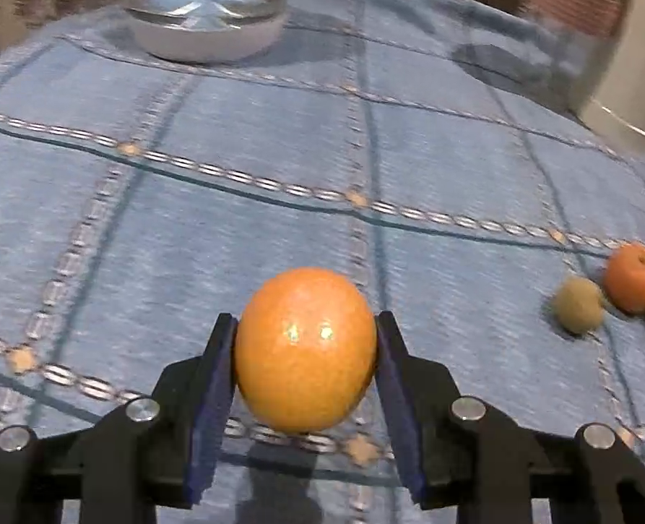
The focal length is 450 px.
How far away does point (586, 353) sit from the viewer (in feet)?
0.629

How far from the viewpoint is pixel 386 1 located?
418 millimetres

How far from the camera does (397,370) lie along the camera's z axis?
0.316ft

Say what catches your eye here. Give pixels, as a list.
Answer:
- glass insert (209, 19)

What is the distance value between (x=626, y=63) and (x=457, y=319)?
34.2cm

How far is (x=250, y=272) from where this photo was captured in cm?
19.1

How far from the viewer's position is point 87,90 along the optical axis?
0.250 metres

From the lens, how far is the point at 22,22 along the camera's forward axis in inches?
15.06

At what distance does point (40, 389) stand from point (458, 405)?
13.7cm

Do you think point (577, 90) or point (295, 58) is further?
point (577, 90)

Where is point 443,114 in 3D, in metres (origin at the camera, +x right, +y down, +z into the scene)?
(0.093, -0.111, 0.317)

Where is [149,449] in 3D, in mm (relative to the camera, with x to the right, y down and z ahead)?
(-30, 34, 71)

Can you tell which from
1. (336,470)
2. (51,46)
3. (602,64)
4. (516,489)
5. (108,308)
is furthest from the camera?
(602,64)

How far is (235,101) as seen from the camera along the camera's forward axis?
0.279m

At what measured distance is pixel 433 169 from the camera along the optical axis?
0.264m

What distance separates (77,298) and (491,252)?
203mm

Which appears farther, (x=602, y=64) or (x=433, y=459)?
(x=602, y=64)

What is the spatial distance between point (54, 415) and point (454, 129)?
11.68 inches
